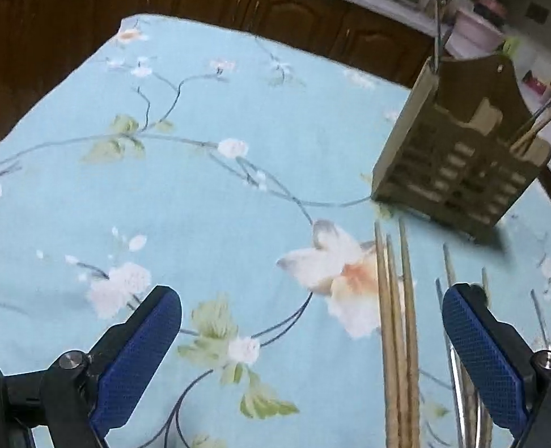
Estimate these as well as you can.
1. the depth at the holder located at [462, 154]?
28.7 centimeters
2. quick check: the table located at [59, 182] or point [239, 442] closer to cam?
point [239, 442]
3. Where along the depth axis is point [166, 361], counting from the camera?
19.0 centimeters
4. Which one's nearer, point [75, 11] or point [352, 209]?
point [352, 209]
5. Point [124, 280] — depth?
21.4 centimeters
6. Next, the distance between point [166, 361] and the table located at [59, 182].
16.7 centimeters
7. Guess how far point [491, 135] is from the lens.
26.4 centimeters
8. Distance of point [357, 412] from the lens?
19.8 centimeters
